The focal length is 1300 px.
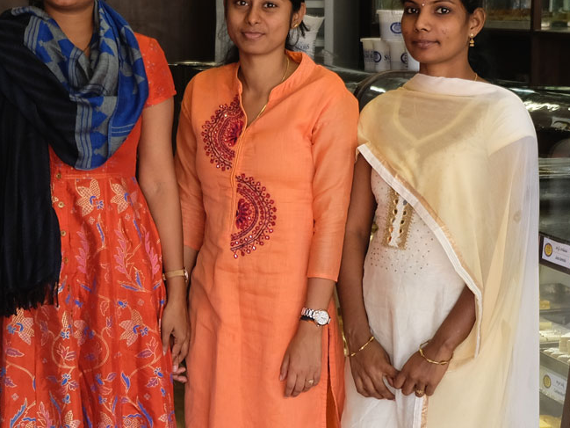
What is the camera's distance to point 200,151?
2601mm

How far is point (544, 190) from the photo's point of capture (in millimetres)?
2527

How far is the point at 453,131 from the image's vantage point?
237 centimetres

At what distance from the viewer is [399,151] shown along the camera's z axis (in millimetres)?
2440

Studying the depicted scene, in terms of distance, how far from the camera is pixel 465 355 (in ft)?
7.84

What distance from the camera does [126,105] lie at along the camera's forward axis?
2493 mm

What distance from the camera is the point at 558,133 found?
253 centimetres

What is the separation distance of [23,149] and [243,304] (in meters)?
0.53

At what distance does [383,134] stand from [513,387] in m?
0.53

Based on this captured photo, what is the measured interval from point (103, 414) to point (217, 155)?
57cm

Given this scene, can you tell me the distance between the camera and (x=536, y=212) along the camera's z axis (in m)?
2.36

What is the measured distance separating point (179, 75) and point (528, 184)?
9.99 feet

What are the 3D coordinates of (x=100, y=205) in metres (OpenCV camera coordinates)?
(-0.36, -0.02, 2.52)

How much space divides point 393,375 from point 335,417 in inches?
10.4

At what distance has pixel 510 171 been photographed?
2.33 m

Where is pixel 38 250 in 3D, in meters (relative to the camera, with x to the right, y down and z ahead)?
(-0.46, 0.07, 2.40)

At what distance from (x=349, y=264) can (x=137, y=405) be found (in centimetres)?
52

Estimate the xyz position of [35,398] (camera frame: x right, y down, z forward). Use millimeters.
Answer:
(-502, 372, 2572)
